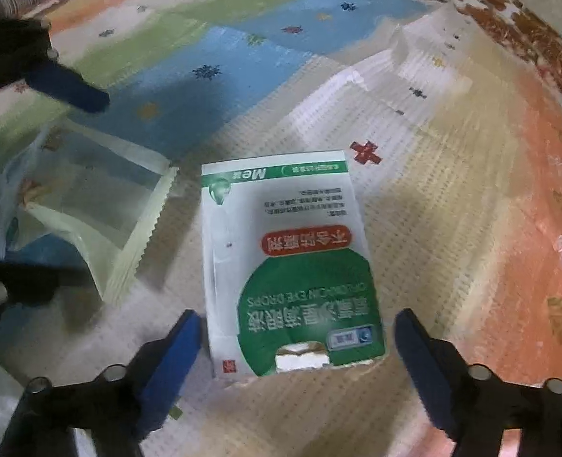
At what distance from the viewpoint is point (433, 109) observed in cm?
21.1

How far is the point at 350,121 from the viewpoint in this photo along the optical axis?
0.616ft

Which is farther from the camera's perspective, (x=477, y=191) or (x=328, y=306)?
(x=477, y=191)

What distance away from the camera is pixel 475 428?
4.7 centimetres

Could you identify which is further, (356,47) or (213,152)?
(356,47)

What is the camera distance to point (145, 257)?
141 mm

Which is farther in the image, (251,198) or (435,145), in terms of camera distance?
(435,145)

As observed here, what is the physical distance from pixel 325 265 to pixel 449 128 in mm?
171

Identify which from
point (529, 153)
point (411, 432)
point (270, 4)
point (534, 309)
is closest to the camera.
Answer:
point (411, 432)

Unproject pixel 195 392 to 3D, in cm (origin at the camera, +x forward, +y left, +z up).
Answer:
(11.5, 3.9, -7.2)

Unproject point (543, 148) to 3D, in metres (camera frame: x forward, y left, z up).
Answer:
(0.228, -0.290, 0.093)

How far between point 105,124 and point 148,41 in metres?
0.12

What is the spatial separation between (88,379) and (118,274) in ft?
0.18

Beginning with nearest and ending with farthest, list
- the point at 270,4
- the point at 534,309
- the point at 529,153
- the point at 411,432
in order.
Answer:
1. the point at 411,432
2. the point at 534,309
3. the point at 529,153
4. the point at 270,4

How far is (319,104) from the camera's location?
0.628 feet

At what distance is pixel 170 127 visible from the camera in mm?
181

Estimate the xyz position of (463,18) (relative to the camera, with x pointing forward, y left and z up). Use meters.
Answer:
(0.367, -0.323, 0.389)

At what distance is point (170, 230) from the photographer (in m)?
0.15

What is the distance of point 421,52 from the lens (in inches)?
10.10

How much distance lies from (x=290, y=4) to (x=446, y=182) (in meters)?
0.28

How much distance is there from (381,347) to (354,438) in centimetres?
4.9

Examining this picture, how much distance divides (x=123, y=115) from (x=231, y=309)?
0.17m

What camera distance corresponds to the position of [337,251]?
0.399ft
